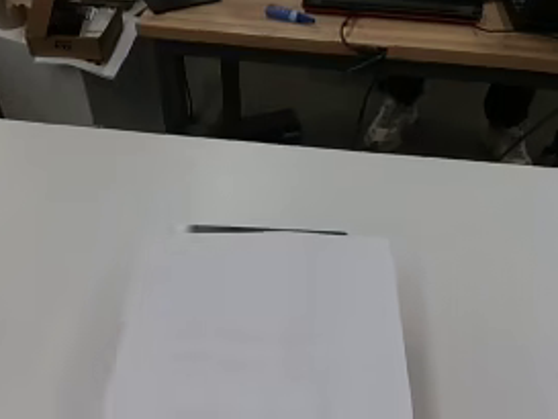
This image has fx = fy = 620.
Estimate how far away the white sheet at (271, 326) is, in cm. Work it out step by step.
True span ≈ 21.4 cm
Endpoints: (125, 326), (401, 326)
Span in pixels = 401 - 125 = 276 px
Distance = focal length × true span / span in pixels = 620 × 21.4 / 276 = 48.1 cm
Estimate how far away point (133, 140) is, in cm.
84.0
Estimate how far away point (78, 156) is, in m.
0.819
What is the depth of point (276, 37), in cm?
129.1
